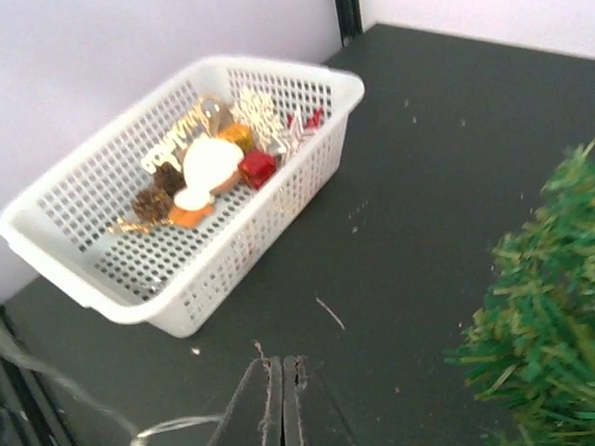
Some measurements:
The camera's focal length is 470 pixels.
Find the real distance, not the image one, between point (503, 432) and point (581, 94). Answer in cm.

42.1 cm

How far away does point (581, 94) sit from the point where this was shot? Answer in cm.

56.5 cm

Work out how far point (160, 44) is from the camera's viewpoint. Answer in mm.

612 mm

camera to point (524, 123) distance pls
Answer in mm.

552 mm

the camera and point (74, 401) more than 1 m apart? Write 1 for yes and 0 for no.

0

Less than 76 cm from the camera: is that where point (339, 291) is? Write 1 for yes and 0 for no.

1

